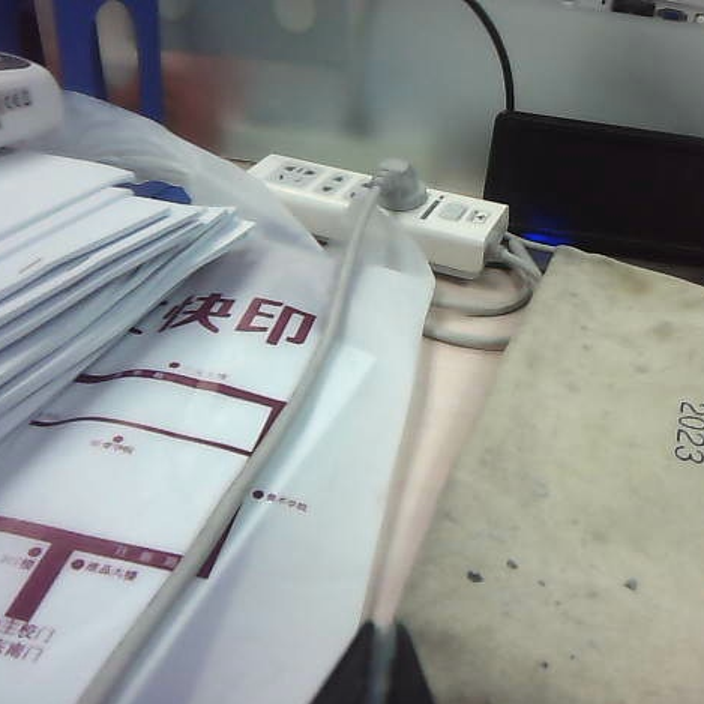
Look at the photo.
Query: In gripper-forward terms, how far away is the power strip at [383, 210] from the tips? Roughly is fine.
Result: about 39 centimetres
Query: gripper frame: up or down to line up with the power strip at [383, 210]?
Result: down
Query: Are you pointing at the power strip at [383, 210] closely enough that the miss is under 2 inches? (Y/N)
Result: N
